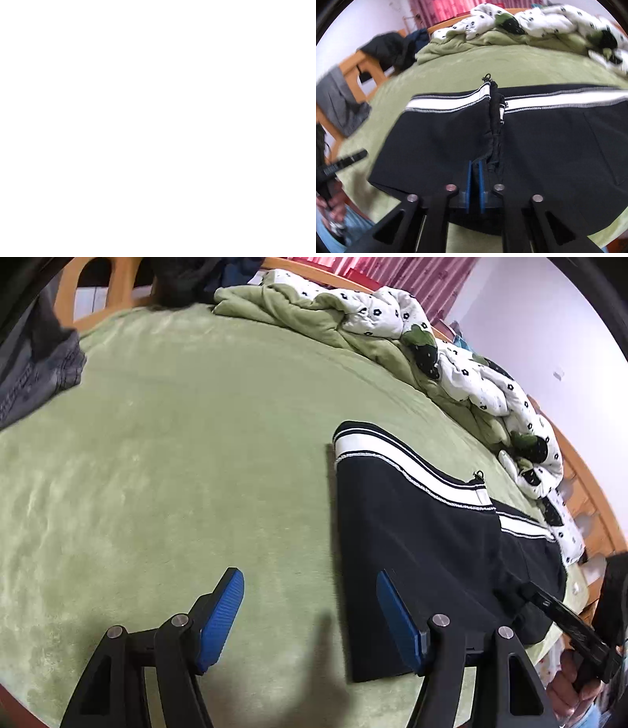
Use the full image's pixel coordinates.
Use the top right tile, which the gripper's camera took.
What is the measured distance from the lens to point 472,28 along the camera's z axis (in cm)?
57.3

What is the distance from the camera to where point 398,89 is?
56.2cm

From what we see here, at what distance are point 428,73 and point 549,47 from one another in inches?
25.35

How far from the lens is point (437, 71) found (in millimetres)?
515

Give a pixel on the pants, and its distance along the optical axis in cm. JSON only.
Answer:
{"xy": [439, 139], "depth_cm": 19.6}

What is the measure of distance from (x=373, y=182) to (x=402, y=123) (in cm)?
14.4

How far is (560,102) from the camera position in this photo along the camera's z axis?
192 mm

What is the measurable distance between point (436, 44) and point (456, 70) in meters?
0.446

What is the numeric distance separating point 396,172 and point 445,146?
0.098m

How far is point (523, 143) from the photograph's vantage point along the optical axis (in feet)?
0.544

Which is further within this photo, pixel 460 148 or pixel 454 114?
pixel 454 114

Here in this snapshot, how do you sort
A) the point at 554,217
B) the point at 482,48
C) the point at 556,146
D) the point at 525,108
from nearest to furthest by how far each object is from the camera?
the point at 554,217
the point at 556,146
the point at 525,108
the point at 482,48

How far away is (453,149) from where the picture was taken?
0.584ft

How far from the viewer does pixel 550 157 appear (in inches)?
5.51

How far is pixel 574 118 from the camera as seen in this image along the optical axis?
0.162 meters

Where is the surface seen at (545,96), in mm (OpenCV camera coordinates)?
(144, -62, 213)

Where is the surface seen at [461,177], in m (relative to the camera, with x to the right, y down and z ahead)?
(-0.008, 0.039, 0.090)

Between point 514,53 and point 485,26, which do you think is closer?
point 514,53
